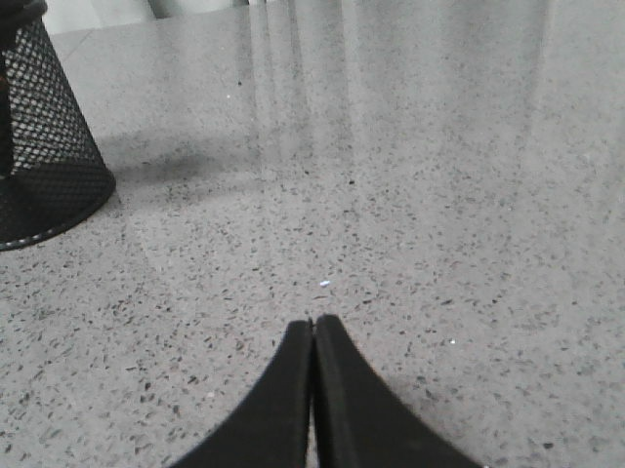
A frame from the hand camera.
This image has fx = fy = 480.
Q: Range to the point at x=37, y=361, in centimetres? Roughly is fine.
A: ~17 centimetres.
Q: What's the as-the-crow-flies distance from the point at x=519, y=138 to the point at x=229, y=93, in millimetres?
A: ~209 millimetres.
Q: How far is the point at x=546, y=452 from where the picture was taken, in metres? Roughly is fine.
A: ~0.13 metres.
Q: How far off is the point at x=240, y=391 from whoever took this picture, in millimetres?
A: ~153 millimetres.
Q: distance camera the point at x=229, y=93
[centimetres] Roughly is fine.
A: ~36 centimetres.
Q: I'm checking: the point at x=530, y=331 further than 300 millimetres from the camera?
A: No.
